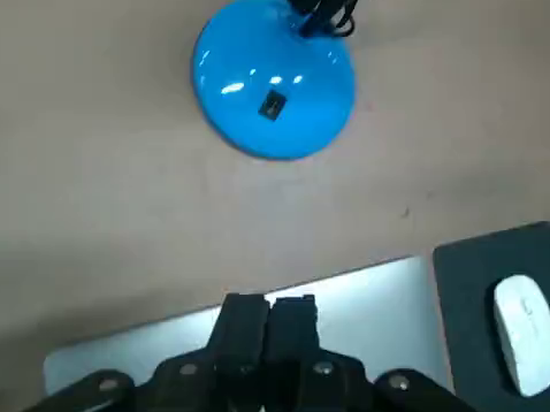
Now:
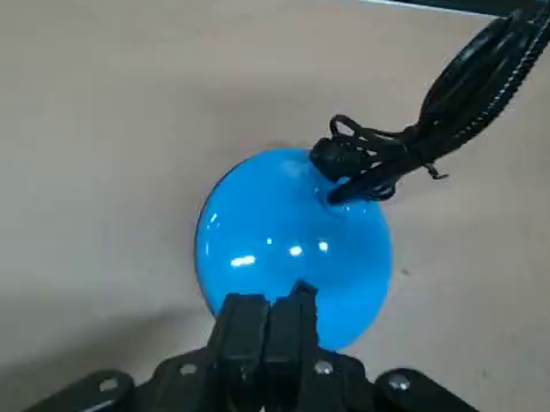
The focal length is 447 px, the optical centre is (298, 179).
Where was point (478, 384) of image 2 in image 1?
[424, 199]
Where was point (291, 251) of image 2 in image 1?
[272, 80]
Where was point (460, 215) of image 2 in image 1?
[421, 66]
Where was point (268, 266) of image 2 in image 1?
[251, 88]
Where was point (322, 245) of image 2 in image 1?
[298, 77]
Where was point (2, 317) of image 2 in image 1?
[49, 107]
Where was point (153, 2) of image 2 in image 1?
out of view
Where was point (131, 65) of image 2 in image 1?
out of view
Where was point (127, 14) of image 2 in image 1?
out of view
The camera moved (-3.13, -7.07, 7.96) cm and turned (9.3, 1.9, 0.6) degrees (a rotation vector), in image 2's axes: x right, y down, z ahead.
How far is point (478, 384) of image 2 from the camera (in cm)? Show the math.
Same point in image 1: (424, 199)
Lens distortion: small
Corrected for the turn = (424, 199) rotated by (-9.3, -1.9, -0.6) degrees = (411, 271)
Parallax in y = 271 − 384 = -113 px
Pixels from centre = 271 − 179 = 92 px
Depth = (focal length × move down − pixels from centre × move ahead) / parallax = (447 × (-7.07) − 92 × 7.96) / (-113) = (-3160.29 − 732.32) / (-113) = -3892.61 / (-113) = 34.4 cm
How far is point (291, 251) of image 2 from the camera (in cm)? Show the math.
Same point in image 1: (272, 80)
Lens distortion: small
Corrected for the turn = (272, 80) rotated by (-9.3, -1.9, -0.6) degrees = (257, 154)
Parallax in y = 154 − 251 = -97 px
Pixels from centre = 154 − 179 = -25 px
Depth = (focal length × move down − pixels from centre × move ahead) / parallax = (447 × (-7.07) − (-25) × 7.96) / (-97) = (-3160.29 − (-199)) / (-97) = -2961.29 / (-97) = 30.5 cm
